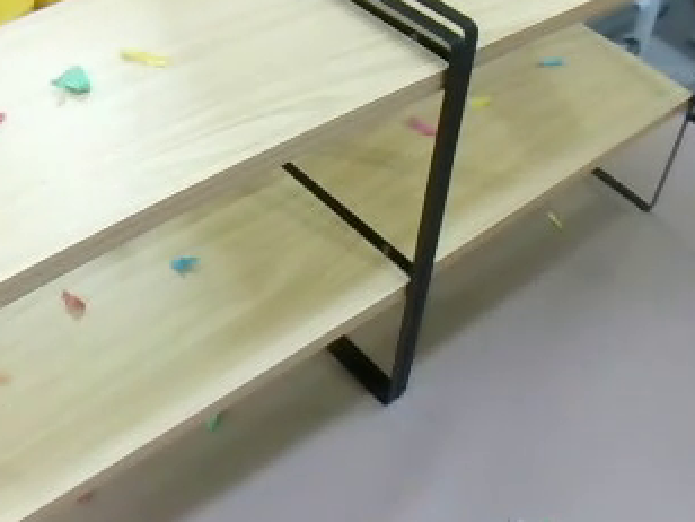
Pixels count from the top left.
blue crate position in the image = Can't see any blue crate
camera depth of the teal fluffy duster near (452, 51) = Not in the image
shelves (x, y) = (208, 120)
